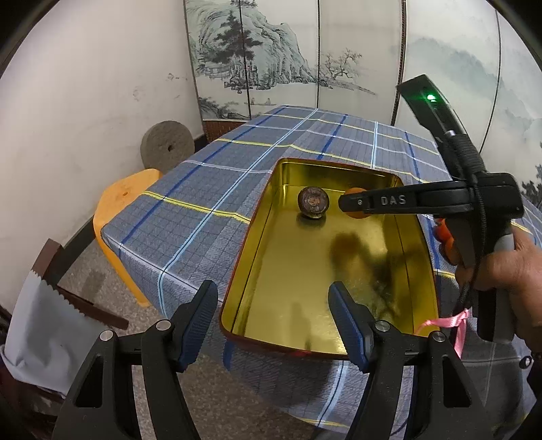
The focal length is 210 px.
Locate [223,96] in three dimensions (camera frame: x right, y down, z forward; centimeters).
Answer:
(-35.7, -92.9, 133.9)

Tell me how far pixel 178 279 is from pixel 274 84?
1312 mm

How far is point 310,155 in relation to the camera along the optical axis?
0.383 metres

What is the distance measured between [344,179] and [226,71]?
1397mm

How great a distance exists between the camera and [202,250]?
0.232m

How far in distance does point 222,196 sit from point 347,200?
18.2 centimetres

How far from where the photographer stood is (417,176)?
13.25 inches

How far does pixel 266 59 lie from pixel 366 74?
62.9 cm

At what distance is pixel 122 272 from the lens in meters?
0.606

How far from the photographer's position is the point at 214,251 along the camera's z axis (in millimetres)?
230

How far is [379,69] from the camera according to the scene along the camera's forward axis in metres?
0.677

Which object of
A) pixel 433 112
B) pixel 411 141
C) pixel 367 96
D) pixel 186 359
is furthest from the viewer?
pixel 367 96

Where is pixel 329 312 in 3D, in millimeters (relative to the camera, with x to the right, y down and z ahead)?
(55, 86, 175)

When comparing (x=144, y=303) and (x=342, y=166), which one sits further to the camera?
(x=144, y=303)

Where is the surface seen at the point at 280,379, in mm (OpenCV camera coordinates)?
(8, 134, 138)

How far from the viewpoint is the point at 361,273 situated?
0.202m

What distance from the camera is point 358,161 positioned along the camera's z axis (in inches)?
14.53

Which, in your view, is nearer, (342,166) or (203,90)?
(342,166)

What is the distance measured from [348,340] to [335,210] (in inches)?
8.37

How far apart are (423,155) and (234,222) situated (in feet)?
1.611

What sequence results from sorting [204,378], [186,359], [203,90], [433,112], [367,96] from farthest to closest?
[203,90], [367,96], [204,378], [433,112], [186,359]

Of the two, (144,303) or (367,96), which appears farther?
(367,96)

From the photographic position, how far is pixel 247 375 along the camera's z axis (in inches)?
5.77
